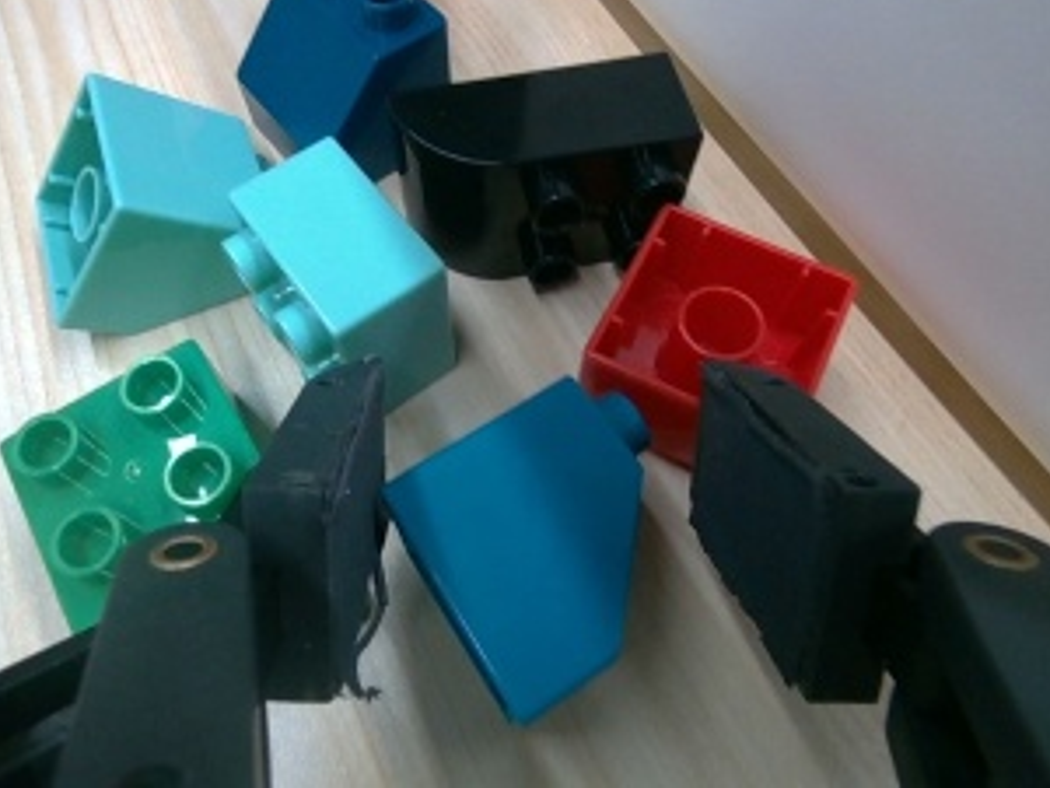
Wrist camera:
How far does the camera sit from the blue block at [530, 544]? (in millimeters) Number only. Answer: 89
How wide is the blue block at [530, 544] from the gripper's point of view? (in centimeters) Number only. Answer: 2.7
